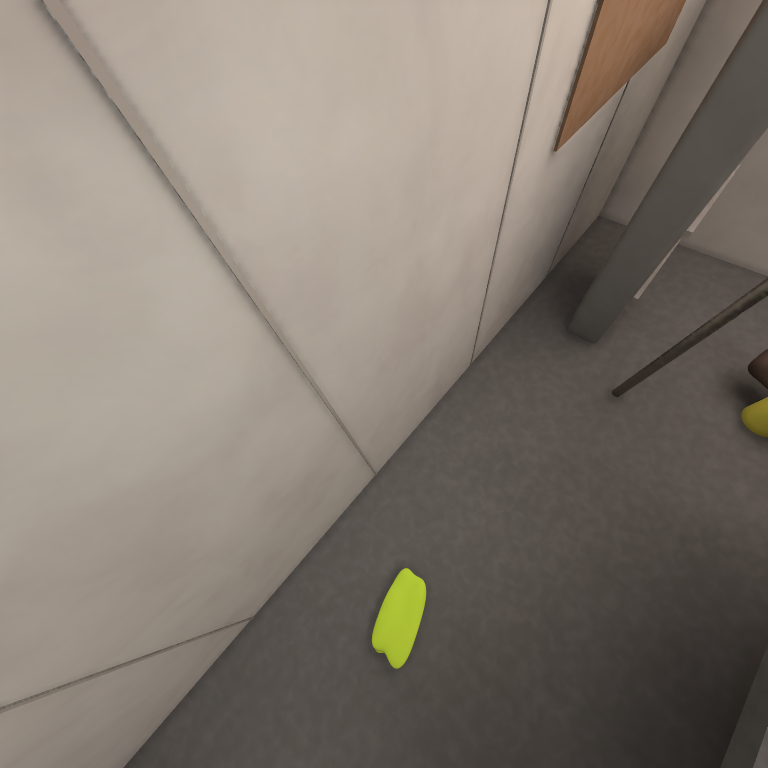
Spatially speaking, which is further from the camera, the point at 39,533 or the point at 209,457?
the point at 209,457

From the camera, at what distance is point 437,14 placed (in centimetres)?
47.1

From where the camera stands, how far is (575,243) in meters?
2.169

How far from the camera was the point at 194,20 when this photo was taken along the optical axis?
0.293m

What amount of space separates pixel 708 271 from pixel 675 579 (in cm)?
174.3

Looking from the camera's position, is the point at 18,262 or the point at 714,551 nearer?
the point at 18,262

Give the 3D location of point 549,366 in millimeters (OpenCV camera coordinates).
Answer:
(900, -95, 1796)

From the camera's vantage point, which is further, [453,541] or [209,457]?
[453,541]

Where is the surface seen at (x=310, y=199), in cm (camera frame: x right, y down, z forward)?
(-10.8, -27.1, 48.5)

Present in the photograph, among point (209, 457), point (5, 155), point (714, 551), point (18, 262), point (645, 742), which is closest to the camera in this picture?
point (5, 155)

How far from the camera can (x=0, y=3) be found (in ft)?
0.725

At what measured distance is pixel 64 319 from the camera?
1.127ft

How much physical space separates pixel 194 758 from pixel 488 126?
225.1 centimetres

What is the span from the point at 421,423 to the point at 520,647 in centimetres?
99.0

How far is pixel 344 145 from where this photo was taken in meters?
0.477

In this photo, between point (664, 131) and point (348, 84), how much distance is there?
7.287 feet

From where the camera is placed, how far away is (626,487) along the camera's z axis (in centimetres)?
148.4

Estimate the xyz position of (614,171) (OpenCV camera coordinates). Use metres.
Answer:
(1.304, -1.202, 1.870)

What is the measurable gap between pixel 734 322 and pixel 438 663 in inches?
88.61

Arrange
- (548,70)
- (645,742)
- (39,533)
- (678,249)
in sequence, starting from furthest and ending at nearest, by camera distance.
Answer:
1. (678,249)
2. (645,742)
3. (548,70)
4. (39,533)

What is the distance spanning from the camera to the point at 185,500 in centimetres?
65.4

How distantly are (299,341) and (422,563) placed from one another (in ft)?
4.034

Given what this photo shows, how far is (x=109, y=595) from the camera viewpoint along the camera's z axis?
64.2 centimetres
